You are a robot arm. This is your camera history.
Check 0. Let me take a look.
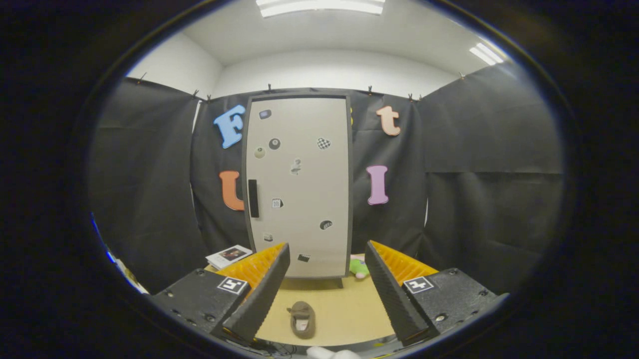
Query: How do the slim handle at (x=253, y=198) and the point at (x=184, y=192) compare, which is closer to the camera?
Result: The slim handle at (x=253, y=198)
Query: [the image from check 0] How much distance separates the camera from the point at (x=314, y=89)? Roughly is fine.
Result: ~106 cm
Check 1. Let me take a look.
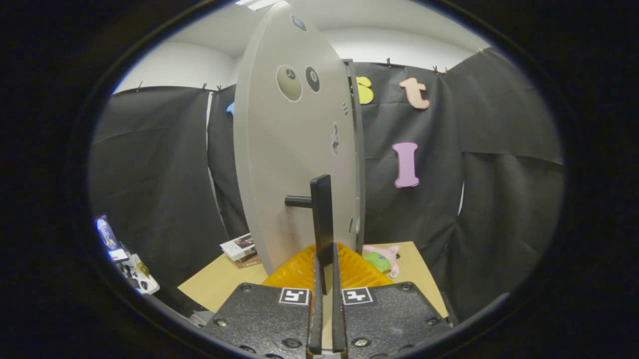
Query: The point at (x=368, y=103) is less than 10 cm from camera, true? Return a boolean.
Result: False
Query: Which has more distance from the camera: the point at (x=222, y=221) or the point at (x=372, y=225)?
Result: The point at (x=222, y=221)
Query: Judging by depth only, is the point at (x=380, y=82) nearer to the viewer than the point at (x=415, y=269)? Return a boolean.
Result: False
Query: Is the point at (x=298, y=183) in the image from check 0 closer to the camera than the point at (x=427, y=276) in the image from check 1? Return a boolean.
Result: False
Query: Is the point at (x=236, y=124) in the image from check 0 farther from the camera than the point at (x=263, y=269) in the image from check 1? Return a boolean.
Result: True
